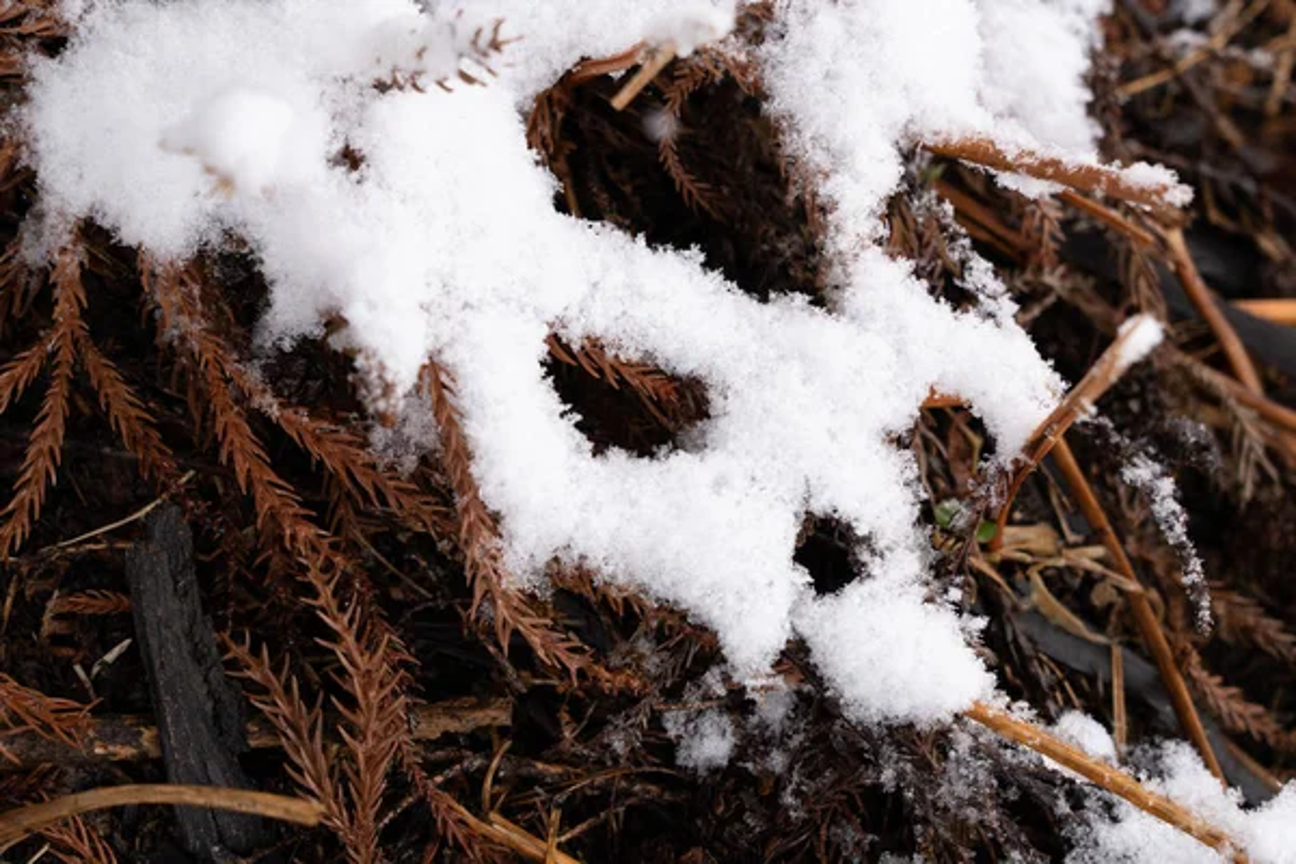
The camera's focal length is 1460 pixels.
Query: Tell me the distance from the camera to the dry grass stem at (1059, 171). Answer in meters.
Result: around 0.383 m
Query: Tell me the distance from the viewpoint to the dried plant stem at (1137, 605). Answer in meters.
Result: around 0.427 m
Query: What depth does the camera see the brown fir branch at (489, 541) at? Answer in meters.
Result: around 0.340 m
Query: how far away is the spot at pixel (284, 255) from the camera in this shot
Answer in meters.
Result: around 0.347 m
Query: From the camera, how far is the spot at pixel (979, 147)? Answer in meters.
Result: around 0.385 m
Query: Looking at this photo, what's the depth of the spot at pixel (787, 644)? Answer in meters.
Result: around 0.367 m
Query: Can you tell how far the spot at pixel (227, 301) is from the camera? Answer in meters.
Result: around 0.357 m
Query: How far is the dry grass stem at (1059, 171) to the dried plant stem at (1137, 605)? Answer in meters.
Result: around 0.132 m
